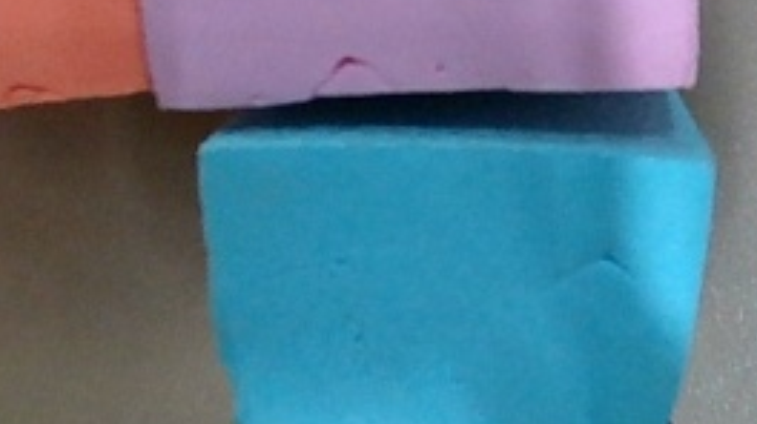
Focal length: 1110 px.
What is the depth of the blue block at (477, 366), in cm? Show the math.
Real size ~ 5.3 cm
Edges: (230, 366), (683, 366)
Size in the image = 683 - 230 = 453 px
Depth = focal length * real size / size in the image = 1110 * 5.3 / 453 = 13.0 cm
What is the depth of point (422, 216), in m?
0.125
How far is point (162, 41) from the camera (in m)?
0.127
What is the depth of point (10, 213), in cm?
19.3
